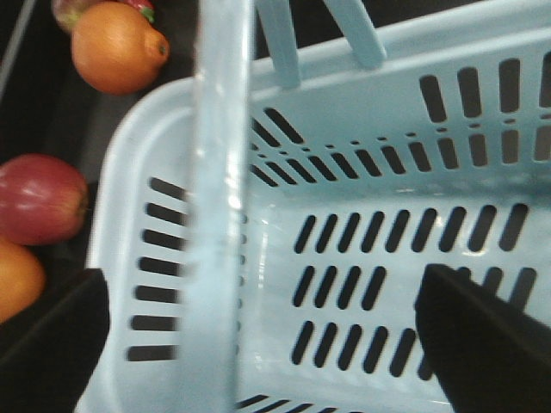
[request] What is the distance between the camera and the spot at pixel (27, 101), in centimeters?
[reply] About 52.5 centimeters.
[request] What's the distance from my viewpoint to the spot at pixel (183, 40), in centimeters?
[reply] About 47.5 centimeters.
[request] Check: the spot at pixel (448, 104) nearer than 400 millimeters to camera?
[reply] Yes.
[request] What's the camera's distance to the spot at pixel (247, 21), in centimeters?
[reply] About 9.4 centimeters.
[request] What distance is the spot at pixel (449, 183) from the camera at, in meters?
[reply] About 0.292 meters.
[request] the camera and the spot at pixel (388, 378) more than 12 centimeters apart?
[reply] Yes.
